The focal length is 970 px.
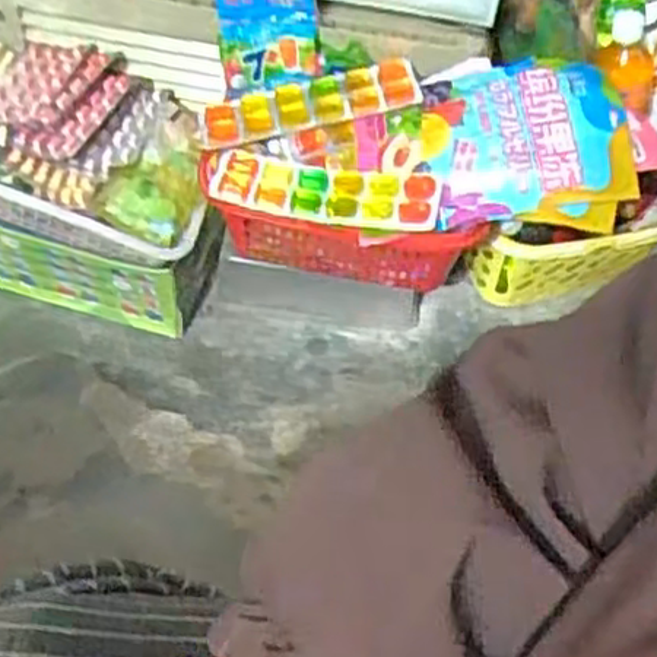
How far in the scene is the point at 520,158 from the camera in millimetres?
850

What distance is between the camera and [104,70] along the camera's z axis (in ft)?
3.220

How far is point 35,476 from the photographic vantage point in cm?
88.6

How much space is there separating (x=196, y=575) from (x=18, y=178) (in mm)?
407

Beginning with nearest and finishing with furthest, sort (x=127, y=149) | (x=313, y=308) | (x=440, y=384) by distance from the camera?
(x=440, y=384), (x=127, y=149), (x=313, y=308)

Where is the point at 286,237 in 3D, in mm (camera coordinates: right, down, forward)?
(-39, -85, 909)

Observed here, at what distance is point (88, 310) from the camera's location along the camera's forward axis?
1.031 metres

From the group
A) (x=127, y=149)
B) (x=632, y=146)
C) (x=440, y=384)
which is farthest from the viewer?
(x=127, y=149)

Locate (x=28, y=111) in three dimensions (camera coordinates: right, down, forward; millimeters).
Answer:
(-277, -200, 910)

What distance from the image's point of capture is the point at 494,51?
0.917m

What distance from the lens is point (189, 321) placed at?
3.349 feet

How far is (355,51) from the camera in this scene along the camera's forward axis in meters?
0.926

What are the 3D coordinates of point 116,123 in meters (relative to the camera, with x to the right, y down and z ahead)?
(-0.206, -0.199, 0.952)

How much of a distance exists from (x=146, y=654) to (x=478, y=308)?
72.1 centimetres

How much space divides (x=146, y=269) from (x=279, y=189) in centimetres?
16.1

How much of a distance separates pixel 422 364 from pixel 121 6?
469 millimetres

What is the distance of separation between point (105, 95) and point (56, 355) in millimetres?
264

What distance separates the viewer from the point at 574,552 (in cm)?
30.8

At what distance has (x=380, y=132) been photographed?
0.905 meters

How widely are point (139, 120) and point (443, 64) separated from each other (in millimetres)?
301

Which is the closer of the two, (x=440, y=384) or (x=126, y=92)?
(x=440, y=384)

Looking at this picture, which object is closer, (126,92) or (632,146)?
(632,146)

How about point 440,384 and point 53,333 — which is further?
point 53,333
